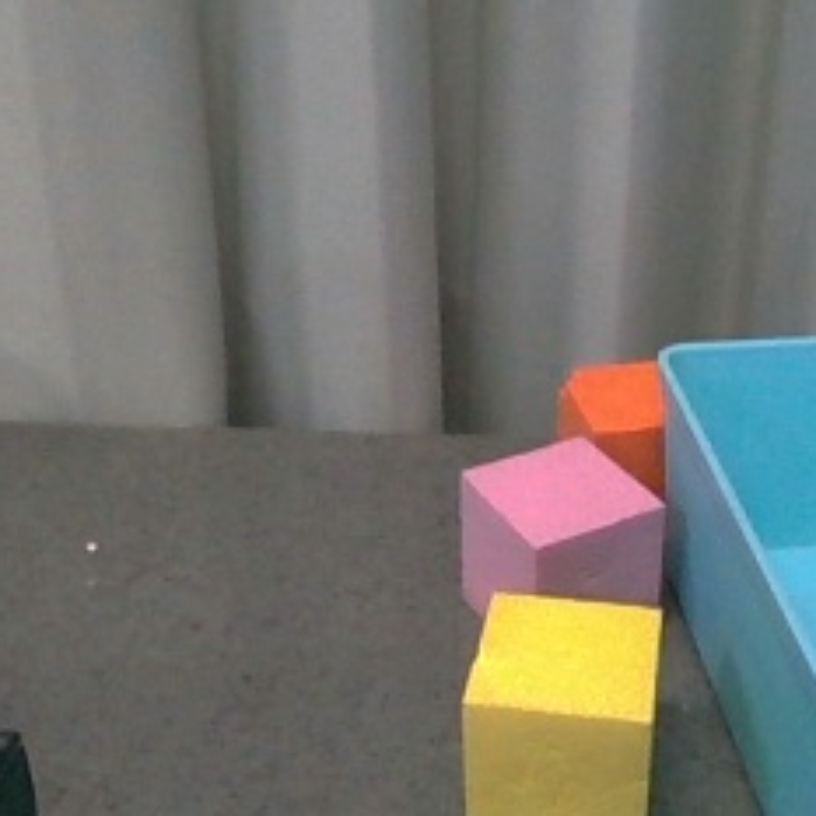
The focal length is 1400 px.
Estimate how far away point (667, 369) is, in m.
0.561
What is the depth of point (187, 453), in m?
0.694
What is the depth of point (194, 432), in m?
0.712
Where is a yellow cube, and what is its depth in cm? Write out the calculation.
Pixel: (558, 702)
Edges: (462, 718), (650, 734)
Span in the image = √((650 − 462)² + (734 − 718)²) = 189 px
Real span ≈ 5.8 cm
Depth = focal length × real span / span in the image = 1400 × 5.8 / 189 = 43.0 cm
